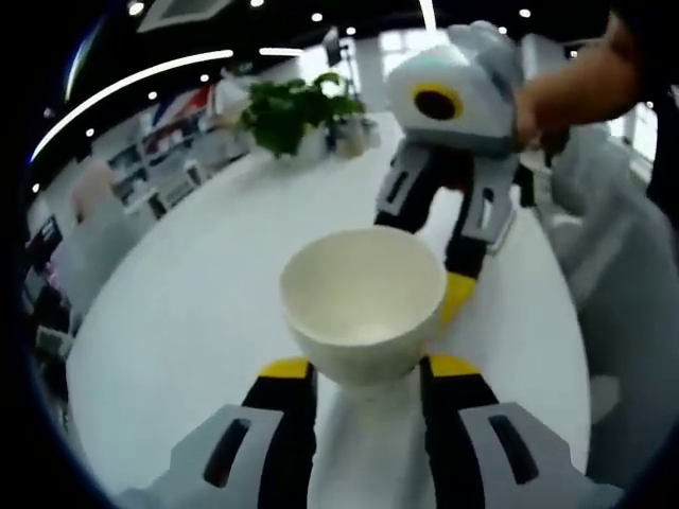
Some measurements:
The range from the camera to point [216, 205] is 56 centimeters.
The distance between the lens and point [186, 331] is 23 centimeters.
Going straight from point [452, 344] to point [395, 217] covers 13 centimeters.
